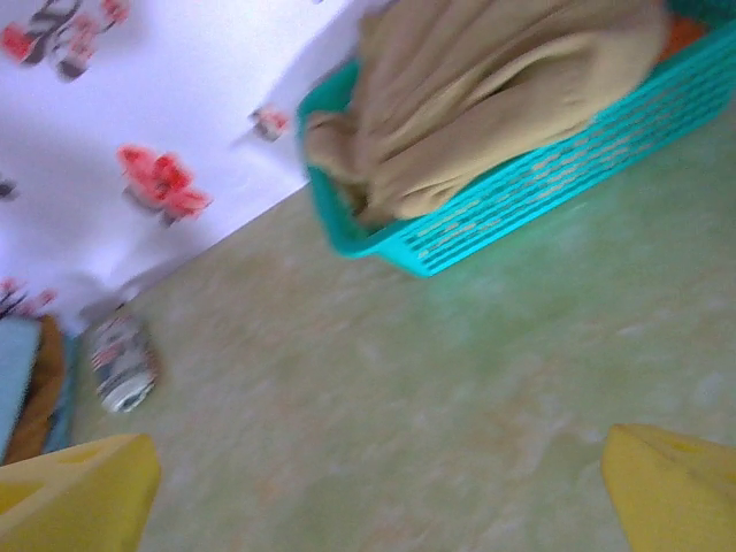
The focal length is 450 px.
<question>The spot at x=68, y=128 vs the spot at x=579, y=491: how much deeper into the scene is the first, in millimeters? Format: JSON</question>
<answer>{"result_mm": 210}</answer>
<question>The spot at x=174, y=46 vs the spot at x=620, y=492: how much deeper into the scene is the first, in millimeters? Format: JSON</question>
<answer>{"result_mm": 356}</answer>
<question>The spot at x=198, y=462 vs the spot at x=692, y=524: how much deeper into the scene is the first, in millimeters? Format: JSON</question>
<answer>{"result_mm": 359}</answer>
<question>Find the distance between the spot at x=692, y=524 and the spot at x=29, y=36. Report lengths in millimeters. Format: JSON</question>
<answer>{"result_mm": 570}</answer>
<question>Find the real distance, not the image one, between the spot at x=174, y=46 and the spot at x=198, y=462. Report lengths in millimeters. Format: JSON</question>
<answer>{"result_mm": 411}</answer>
